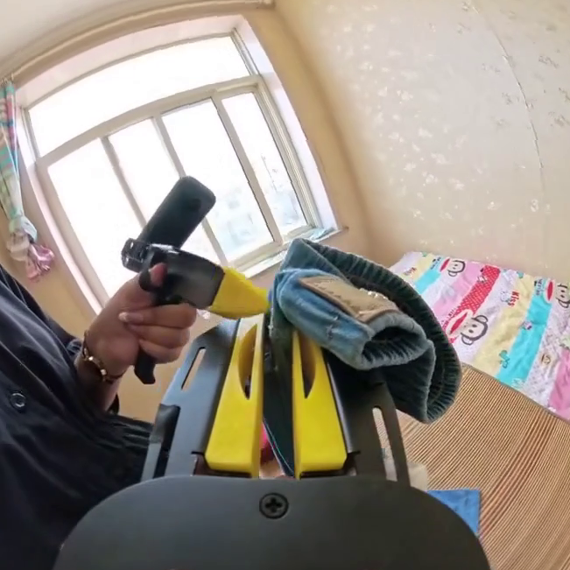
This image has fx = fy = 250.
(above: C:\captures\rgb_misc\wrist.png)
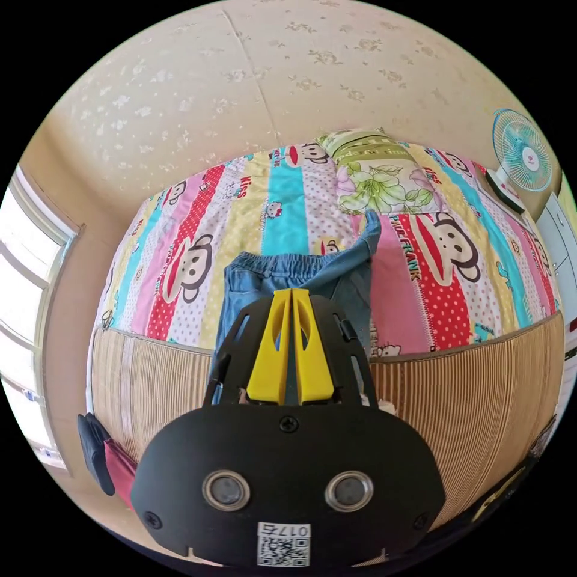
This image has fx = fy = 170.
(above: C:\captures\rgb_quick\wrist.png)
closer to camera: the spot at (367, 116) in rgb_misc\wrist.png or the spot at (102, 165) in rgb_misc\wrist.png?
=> the spot at (102, 165) in rgb_misc\wrist.png
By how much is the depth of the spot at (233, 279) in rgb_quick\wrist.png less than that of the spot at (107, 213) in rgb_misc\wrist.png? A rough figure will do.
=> 120 cm
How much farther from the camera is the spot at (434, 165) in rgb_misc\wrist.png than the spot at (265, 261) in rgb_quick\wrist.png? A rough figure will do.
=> 113 cm
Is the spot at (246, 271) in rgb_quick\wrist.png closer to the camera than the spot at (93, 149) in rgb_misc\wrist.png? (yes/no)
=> yes
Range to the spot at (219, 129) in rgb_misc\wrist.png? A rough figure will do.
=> 188 cm
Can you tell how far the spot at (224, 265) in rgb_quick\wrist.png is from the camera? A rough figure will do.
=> 41 cm
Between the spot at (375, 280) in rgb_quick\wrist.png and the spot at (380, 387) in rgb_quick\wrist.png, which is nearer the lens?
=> the spot at (380, 387) in rgb_quick\wrist.png
